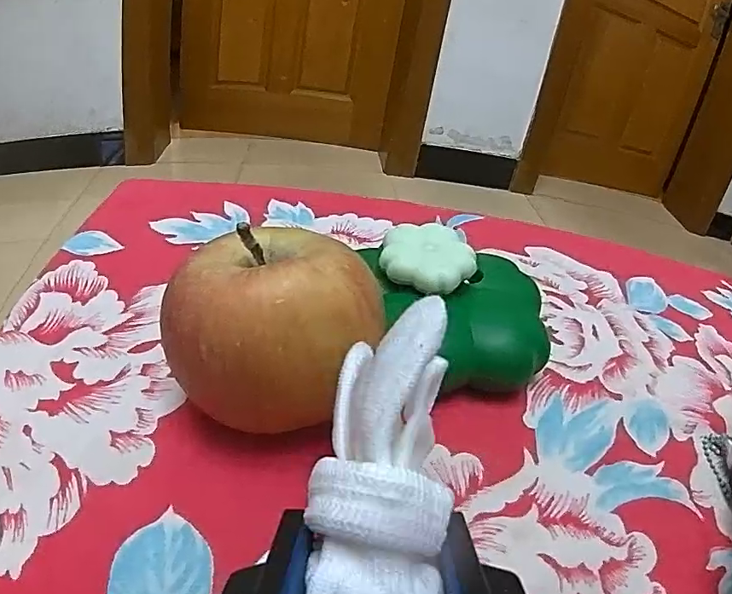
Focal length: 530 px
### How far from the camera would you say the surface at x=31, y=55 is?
1.34 metres

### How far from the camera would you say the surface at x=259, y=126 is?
1.90 metres

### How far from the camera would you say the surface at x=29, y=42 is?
1.31 metres

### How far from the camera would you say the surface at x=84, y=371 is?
0.18 metres

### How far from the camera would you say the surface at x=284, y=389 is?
0.14 metres

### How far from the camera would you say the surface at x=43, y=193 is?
1.45 metres

